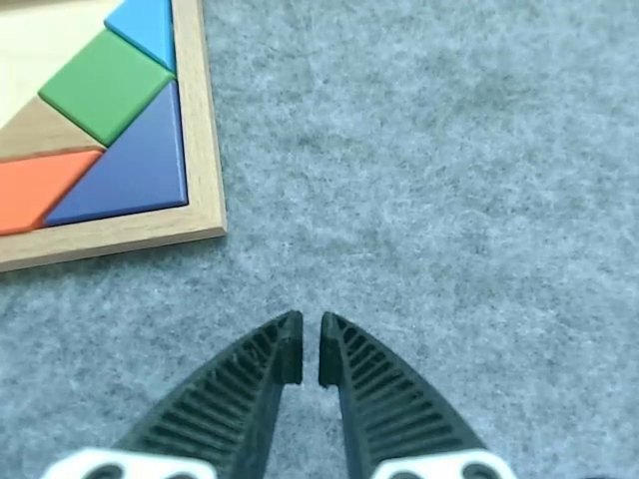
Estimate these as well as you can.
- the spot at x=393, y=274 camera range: 154 mm.
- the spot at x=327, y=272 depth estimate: 154 mm.
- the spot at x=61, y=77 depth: 166 mm.
